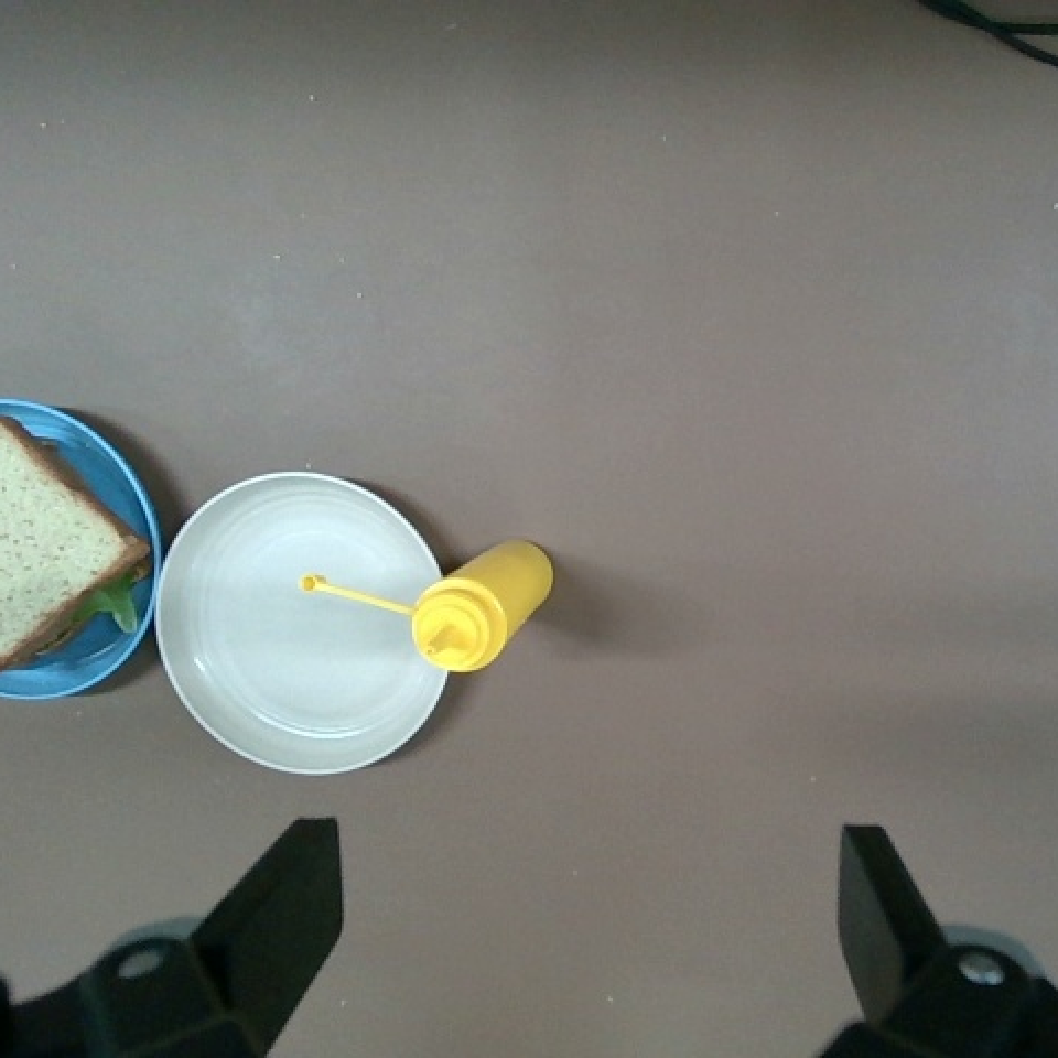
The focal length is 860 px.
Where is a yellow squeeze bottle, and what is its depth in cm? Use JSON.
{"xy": [468, 616], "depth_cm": 40.7}
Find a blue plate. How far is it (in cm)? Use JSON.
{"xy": [67, 671], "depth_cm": 57.4}
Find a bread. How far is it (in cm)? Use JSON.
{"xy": [34, 541], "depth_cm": 52.3}
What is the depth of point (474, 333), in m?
0.54
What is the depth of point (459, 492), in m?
0.55
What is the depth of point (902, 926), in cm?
11.5
